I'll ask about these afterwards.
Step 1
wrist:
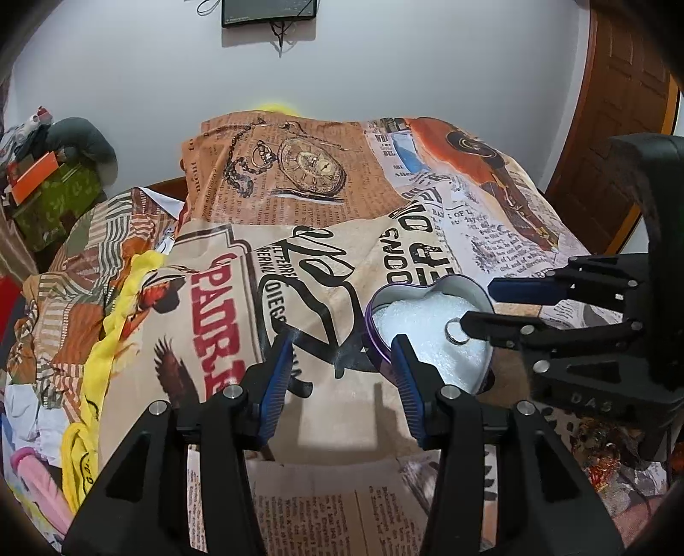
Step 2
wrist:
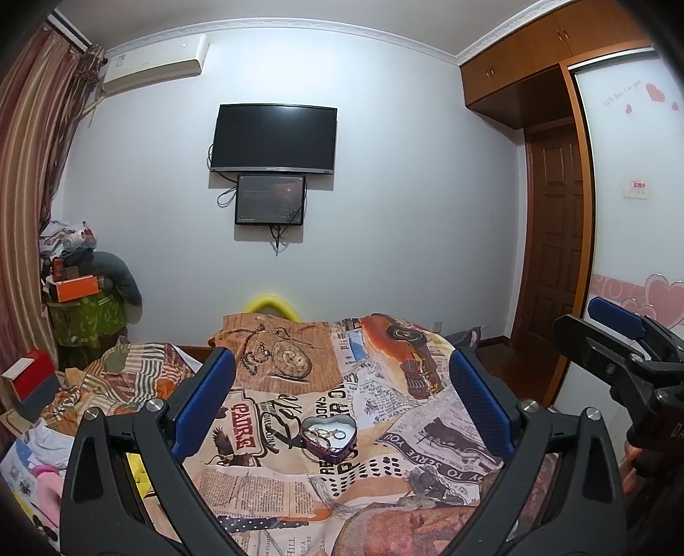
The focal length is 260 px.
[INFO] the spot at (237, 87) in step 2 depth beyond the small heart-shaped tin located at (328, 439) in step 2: 871 millimetres.
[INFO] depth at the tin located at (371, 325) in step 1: 171 millimetres.
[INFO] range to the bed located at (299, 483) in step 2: 304 millimetres.
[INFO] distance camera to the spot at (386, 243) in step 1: 253 millimetres.
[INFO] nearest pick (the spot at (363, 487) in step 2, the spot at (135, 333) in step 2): The spot at (363, 487) in step 2.
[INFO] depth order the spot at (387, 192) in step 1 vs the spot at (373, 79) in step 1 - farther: The spot at (373, 79) in step 1.
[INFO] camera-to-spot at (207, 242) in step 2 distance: 1416 millimetres.
